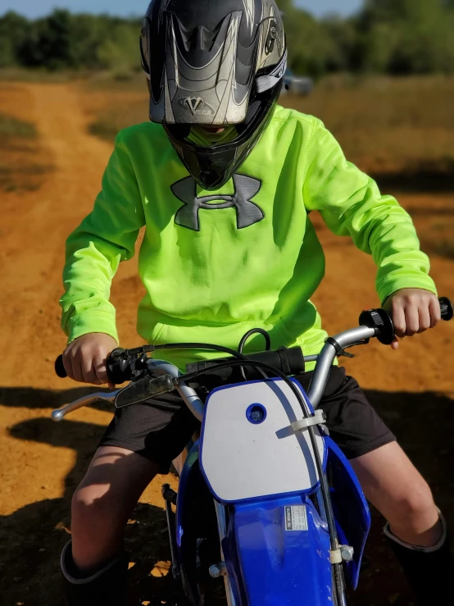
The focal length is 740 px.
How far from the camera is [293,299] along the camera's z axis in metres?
2.45

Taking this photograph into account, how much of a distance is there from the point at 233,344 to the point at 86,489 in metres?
0.64

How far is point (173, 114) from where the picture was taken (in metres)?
2.02

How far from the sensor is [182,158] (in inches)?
87.6

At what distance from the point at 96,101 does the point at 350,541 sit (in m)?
27.2

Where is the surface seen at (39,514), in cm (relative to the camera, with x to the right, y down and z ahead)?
(-89, 101, 351)

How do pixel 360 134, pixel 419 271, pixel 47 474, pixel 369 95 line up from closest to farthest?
pixel 419 271, pixel 47 474, pixel 360 134, pixel 369 95

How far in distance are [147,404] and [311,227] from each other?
0.82 metres

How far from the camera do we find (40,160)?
13.5 metres

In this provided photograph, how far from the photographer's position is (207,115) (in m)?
2.00

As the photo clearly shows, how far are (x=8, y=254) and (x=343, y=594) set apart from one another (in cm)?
606

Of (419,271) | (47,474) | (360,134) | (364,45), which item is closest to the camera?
(419,271)

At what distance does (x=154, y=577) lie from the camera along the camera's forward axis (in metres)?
3.09

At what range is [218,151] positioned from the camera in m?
2.11

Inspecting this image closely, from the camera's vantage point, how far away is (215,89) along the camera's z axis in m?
2.02

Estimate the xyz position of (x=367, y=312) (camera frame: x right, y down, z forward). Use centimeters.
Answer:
(38, 2, 197)

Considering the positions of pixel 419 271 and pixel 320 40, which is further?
pixel 320 40

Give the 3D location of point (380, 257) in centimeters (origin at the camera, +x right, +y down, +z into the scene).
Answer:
(47, -14, 227)

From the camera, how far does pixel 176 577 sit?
6.77 feet

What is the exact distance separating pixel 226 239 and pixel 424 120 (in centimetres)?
2075

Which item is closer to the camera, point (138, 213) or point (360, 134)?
point (138, 213)

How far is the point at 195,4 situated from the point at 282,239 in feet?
2.54

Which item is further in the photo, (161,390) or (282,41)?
(282,41)
